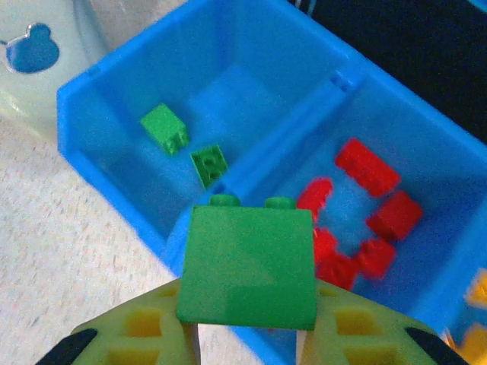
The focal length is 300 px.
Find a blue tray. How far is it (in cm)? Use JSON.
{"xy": [262, 84], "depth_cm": 35.6}
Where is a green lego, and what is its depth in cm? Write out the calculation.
Location: (249, 269)
Edges: (185, 257), (312, 264)
Size in pixels = sqrt((312 - 185)^2 + (264 - 257)^2) = 127 px
Physical size: about 3.0 cm
Depth = focal length * physical size / size in pixels = 300 * 3.0 / 127 = 7.1 cm
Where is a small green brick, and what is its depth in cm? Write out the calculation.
Location: (208, 160)
Edges: (197, 171), (225, 159)
Size in pixels = sqrt((225 - 197)^2 + (171 - 159)^2) = 30 px
Physical size: about 3.1 cm
Depth = focal length * physical size / size in pixels = 300 * 3.1 / 30 = 31.0 cm
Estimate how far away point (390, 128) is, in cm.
27.0
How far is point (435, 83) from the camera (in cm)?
31.1
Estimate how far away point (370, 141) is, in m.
0.300
